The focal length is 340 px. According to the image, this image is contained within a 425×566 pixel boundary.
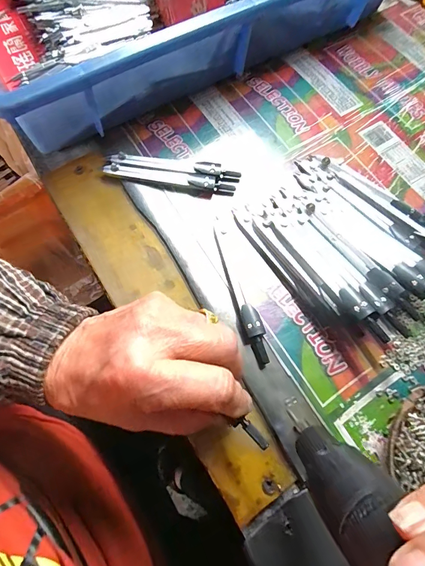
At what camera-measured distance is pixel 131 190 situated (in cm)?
27.6

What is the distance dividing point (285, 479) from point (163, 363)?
123mm

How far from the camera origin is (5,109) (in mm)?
205

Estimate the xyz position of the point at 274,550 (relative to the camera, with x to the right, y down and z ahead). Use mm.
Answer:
(33, 146, 214)

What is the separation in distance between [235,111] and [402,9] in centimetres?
25.0

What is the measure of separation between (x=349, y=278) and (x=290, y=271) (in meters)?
0.040

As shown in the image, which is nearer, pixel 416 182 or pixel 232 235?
pixel 232 235

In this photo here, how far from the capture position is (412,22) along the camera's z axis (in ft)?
1.198

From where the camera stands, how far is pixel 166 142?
29.6cm

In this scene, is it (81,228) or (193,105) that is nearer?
(81,228)

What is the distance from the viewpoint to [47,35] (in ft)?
0.956

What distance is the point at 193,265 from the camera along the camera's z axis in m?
0.261

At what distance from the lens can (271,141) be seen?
1.000ft

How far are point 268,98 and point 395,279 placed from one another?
0.675 feet

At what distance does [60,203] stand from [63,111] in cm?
7.3

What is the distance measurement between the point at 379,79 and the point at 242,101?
0.480ft

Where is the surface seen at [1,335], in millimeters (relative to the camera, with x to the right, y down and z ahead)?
(-121, 29, 190)

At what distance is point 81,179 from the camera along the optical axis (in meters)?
0.278

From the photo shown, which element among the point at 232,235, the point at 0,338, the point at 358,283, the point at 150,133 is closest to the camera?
the point at 0,338

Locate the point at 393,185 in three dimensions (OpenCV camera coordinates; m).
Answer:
(0.157, -0.088, 0.302)

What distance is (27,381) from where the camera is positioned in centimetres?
18.8

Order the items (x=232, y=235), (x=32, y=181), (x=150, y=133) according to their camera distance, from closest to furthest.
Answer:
1. (x=232, y=235)
2. (x=150, y=133)
3. (x=32, y=181)

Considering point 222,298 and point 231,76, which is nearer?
point 222,298
